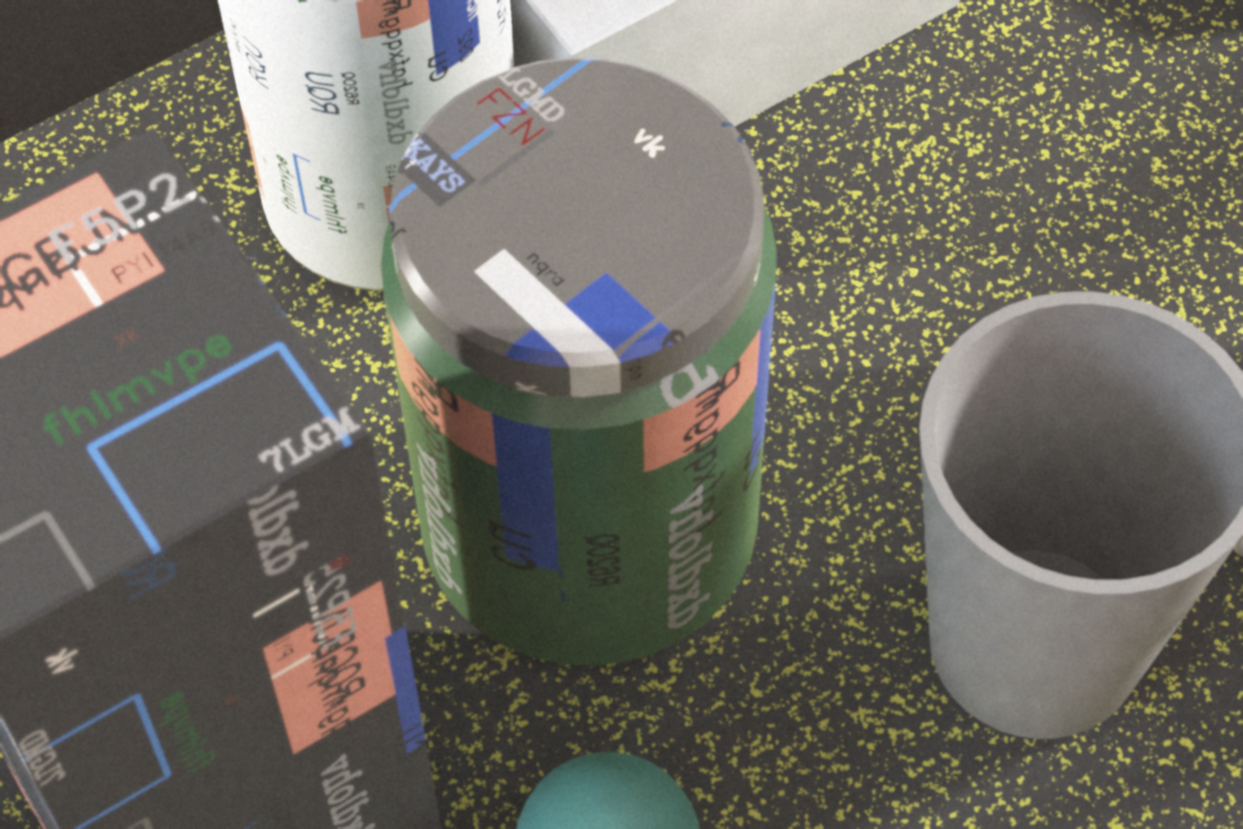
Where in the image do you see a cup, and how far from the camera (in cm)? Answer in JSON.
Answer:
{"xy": [1077, 490], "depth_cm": 60.7}

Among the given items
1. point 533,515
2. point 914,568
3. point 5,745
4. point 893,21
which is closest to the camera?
point 5,745

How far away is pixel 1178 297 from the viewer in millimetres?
669

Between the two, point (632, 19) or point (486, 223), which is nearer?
point (486, 223)

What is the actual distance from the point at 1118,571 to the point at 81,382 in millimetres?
278

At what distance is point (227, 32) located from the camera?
0.610m

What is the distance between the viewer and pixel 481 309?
51.0 cm

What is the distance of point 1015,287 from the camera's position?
2.199 ft

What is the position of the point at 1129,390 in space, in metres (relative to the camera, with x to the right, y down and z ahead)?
(0.109, -0.005, 0.574)

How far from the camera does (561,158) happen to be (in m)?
0.527

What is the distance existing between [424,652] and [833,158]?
172 mm

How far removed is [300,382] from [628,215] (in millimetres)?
111

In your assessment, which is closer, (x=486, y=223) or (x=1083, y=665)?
(x=486, y=223)

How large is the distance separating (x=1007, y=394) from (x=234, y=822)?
0.189 meters

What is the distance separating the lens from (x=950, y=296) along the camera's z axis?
2.196 feet

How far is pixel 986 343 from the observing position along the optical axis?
555mm

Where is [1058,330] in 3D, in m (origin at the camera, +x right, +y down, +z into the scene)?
(0.092, -0.018, 0.562)

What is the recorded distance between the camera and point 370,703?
1.648ft
